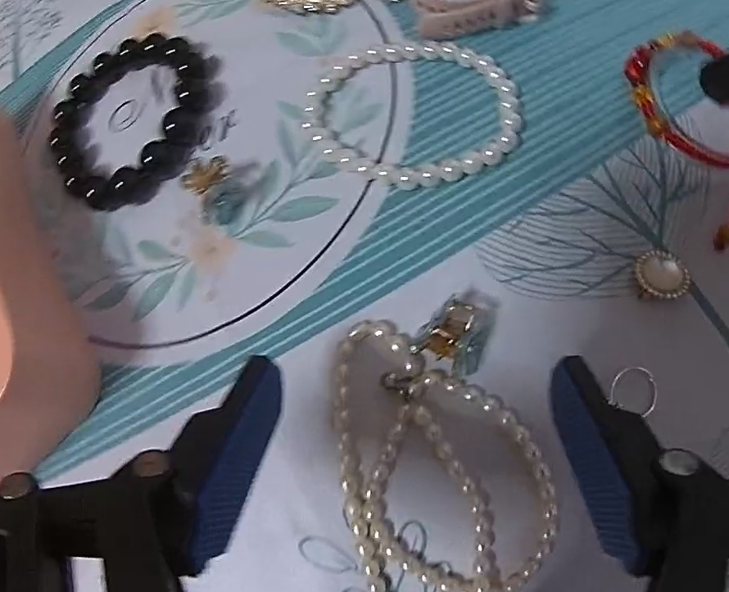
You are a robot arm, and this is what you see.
Is the separation between the point at x=130, y=222 and the camera under 29 cm?
Answer: Yes.
Report the depth value at the point at x=158, y=430. Give it in cm. A rough figure will do.
Answer: 17
Which one is more in the foreground, the point at x=285, y=363 or the point at x=583, y=545?
Answer: point at x=583, y=545
Could you figure out which of the point at x=504, y=265 and the point at x=589, y=458 is farther away?
Answer: point at x=504, y=265
Length of the straight line joining the point at x=589, y=458 and the point at x=504, y=265, in cm? A rough figure will do.
Answer: 9
How far is the point at x=136, y=64 from where the picture was taken, in cm? A rough figure will do.
Answer: 21
